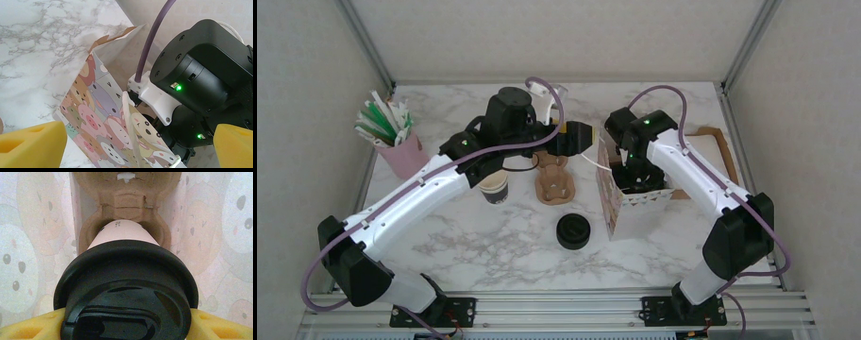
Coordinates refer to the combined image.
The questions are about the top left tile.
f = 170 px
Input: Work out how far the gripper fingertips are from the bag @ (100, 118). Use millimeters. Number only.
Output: 156
